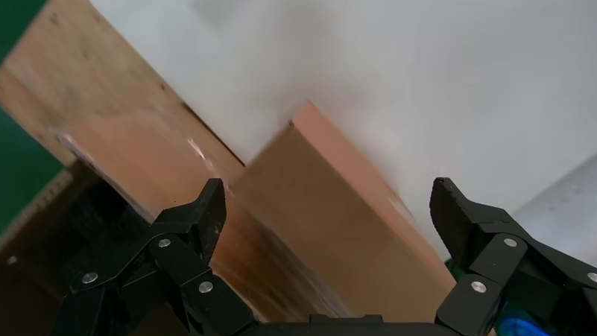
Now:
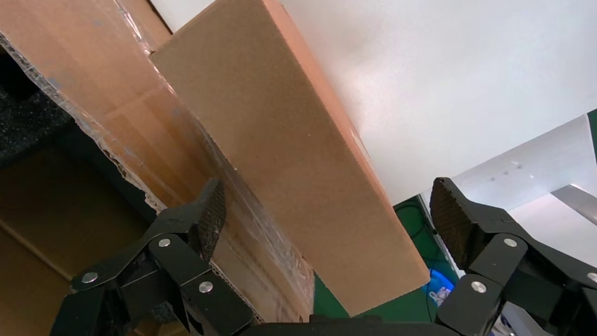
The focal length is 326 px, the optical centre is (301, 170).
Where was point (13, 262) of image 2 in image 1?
out of view
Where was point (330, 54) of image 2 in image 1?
[355, 135]
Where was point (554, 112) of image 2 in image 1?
[581, 141]
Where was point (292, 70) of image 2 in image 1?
[333, 176]
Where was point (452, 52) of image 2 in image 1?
[462, 111]
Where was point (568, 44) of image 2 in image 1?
[570, 82]
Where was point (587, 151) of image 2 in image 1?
out of view
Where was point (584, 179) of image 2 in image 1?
out of view
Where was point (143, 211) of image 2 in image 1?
hidden
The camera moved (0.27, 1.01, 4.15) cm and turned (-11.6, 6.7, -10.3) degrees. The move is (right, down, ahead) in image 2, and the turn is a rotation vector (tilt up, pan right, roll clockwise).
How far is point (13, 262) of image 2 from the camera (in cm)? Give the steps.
In image 1: out of view, so can't triangulate
Depth ≈ 37.3 cm
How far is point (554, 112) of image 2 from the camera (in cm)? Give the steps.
In image 1: (581, 141)
Lens distortion: small
With the camera's turn undone = (581, 141) rotated by (11.6, -6.7, 10.3) degrees = (532, 123)
Parallax in x = 532 - 554 = -22 px
Pixels from centre = 532 - 301 = 231 px
Depth = (focal length × move right - pixels from centre × move ahead) / parallax = (326 × 0.27 - 231 × 4.15) / (-22) = (88.02 - 958.65) / (-22) = -870.63 / (-22) = 39.6 cm
